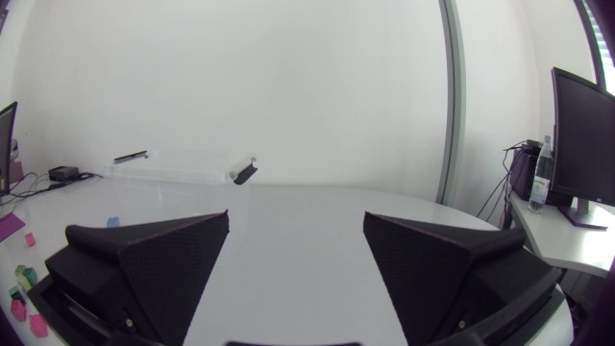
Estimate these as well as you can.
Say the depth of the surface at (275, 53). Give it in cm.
Maybe 71.8 centimetres.
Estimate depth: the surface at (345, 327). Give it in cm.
It's about 21.7 centimetres away.
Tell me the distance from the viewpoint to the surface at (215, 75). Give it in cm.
The depth is 72.2 centimetres.
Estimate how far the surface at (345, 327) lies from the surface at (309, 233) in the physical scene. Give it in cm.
roughly 26.1 centimetres
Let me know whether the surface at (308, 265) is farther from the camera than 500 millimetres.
No.
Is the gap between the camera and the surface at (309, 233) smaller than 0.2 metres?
No.
